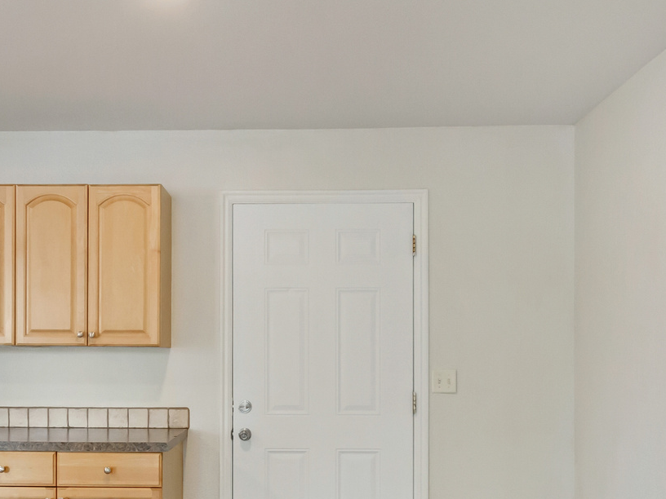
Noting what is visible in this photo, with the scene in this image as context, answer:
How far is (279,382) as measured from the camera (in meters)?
3.97

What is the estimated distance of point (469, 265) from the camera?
13.5 feet

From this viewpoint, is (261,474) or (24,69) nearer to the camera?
(24,69)

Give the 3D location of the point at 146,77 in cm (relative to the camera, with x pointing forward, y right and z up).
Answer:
(337, -79, 70)

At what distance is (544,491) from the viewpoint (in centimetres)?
396

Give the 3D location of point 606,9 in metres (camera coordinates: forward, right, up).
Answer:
(2.90, 0.91, 0.78)

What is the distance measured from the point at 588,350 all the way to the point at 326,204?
1477 mm

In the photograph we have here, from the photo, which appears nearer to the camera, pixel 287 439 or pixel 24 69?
pixel 24 69

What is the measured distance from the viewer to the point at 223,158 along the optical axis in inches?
163

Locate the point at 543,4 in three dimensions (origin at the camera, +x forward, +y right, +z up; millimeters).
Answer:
(2843, 685, 790)

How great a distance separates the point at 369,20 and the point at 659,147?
1271 millimetres

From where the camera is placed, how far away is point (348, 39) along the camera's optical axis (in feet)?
10.0

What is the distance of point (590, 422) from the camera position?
3810 millimetres

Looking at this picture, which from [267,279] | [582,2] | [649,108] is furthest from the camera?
[267,279]

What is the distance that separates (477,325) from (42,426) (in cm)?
229

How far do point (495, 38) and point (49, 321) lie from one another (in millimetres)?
2305

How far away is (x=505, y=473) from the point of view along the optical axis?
3971 mm

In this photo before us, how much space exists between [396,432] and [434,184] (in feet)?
4.21

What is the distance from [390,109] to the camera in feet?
12.8

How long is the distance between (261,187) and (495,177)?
1191 millimetres

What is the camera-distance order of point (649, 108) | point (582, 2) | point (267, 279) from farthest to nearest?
point (267, 279) > point (649, 108) > point (582, 2)

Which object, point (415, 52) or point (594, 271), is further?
point (594, 271)

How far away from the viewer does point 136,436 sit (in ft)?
11.8
